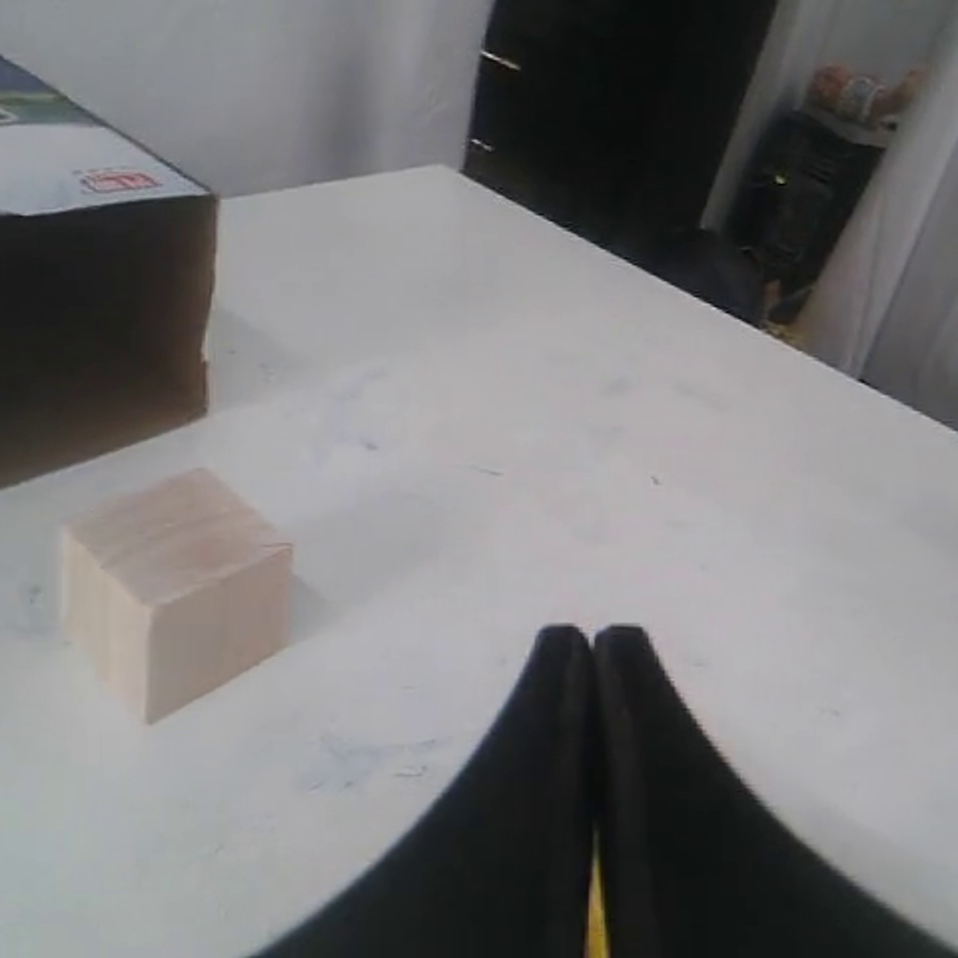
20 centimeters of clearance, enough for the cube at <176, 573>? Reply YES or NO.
YES

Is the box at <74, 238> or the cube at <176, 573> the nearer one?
cube

